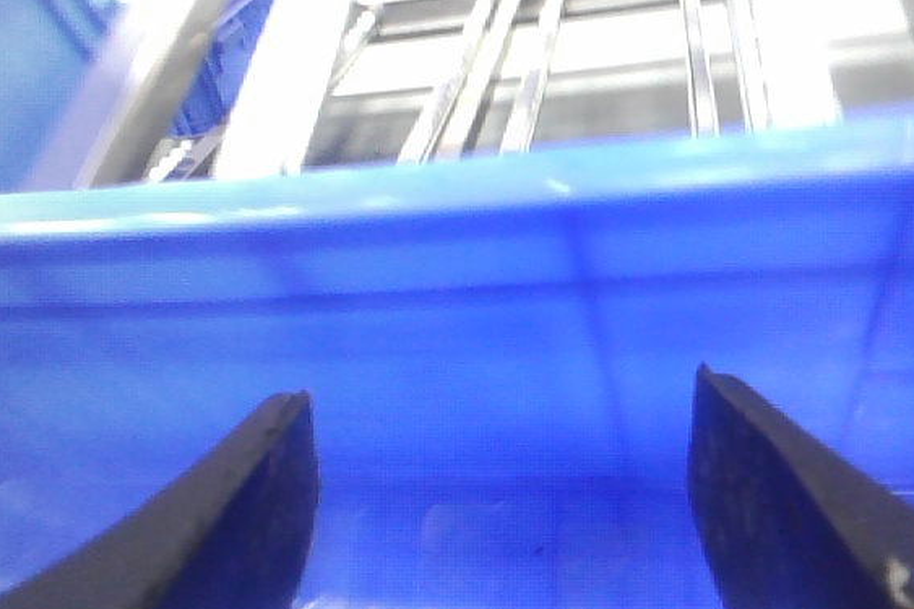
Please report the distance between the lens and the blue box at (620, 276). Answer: 7.1 inches
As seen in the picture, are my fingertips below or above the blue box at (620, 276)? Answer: below
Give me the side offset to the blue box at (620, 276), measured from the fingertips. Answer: right by 1.1 inches
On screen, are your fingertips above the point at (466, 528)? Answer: yes
